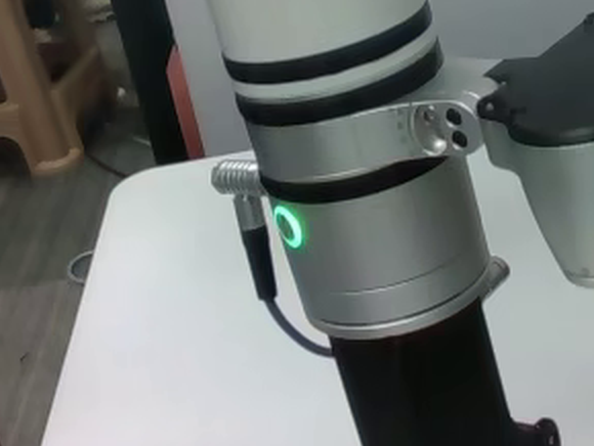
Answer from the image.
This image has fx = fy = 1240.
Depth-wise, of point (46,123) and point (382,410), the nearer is point (382,410).
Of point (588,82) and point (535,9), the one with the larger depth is point (535,9).
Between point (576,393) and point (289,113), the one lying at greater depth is point (576,393).
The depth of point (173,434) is 58.5 cm.
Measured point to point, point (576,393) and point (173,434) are 18.4 cm apart.
